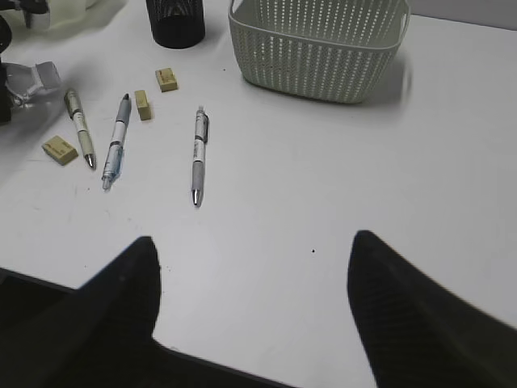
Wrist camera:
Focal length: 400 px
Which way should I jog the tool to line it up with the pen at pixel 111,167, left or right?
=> left
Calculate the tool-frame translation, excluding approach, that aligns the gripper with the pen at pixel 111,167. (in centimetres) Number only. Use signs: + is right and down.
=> [-14.9, 9.2]
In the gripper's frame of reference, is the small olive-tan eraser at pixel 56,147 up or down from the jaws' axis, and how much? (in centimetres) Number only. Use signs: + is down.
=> 7.5
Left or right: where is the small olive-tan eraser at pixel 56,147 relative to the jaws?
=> left
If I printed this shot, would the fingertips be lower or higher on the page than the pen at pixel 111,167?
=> lower
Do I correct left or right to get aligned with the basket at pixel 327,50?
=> right
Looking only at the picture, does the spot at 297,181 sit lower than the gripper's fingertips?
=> no
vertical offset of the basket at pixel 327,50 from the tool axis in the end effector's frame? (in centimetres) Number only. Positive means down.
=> -2.1
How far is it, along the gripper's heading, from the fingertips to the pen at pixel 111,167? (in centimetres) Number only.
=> 29.7
